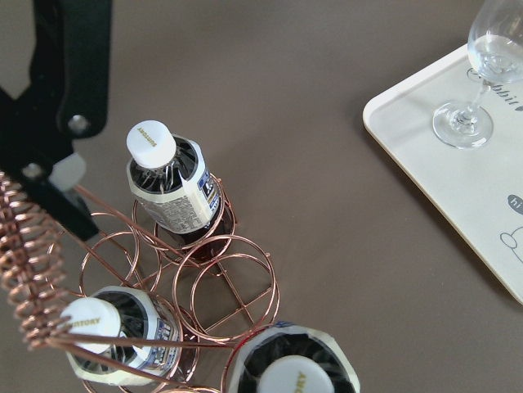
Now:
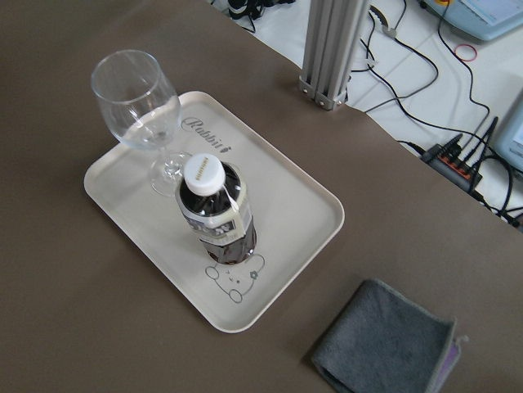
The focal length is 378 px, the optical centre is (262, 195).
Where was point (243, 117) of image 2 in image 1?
out of view
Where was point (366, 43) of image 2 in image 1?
out of view
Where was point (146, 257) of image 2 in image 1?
[430, 207]
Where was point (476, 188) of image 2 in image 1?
out of view
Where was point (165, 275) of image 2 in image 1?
[452, 231]
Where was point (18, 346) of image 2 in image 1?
[290, 266]
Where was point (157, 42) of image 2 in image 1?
out of view
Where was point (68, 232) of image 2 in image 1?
[342, 164]
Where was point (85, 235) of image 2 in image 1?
[360, 171]
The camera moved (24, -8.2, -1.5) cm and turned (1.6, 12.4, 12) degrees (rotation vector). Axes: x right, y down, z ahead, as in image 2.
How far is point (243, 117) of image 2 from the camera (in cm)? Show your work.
Match in image 1: out of view, so can't triangulate
Depth ≈ 55.9 cm
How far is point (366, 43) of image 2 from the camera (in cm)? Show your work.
Match in image 1: out of view, so can't triangulate
Depth ≈ 75.0 cm
